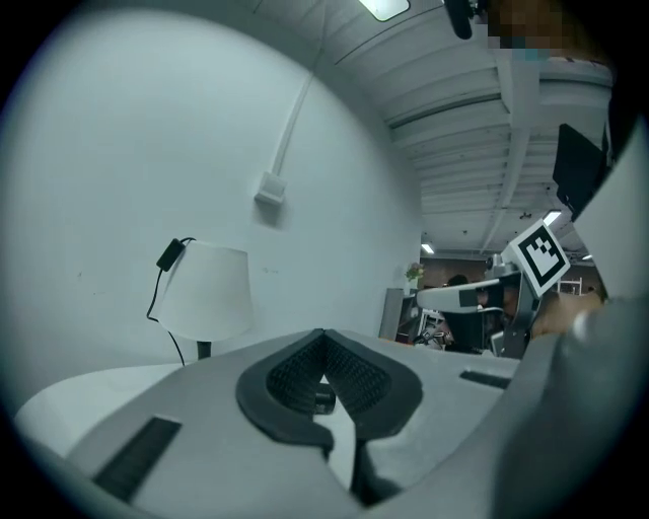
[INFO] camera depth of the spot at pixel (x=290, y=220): 0.550 m
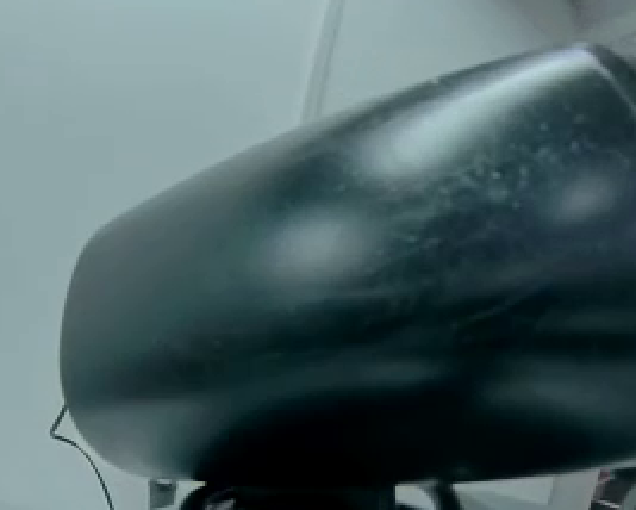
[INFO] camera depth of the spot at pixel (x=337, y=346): 0.062 m
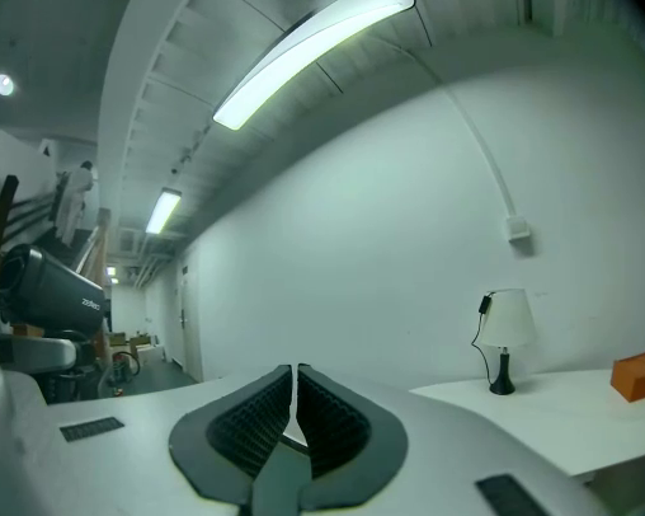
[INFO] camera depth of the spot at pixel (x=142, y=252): 2.716 m
